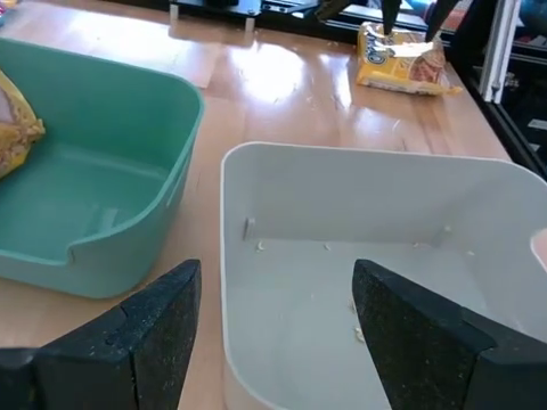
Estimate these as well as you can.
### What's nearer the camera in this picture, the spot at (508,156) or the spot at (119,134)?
the spot at (119,134)

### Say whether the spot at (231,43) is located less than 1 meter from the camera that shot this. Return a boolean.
true

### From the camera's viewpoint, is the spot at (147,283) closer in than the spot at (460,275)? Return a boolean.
true

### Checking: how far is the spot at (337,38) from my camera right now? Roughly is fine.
0.54 meters

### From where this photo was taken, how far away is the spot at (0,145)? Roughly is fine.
0.23 meters

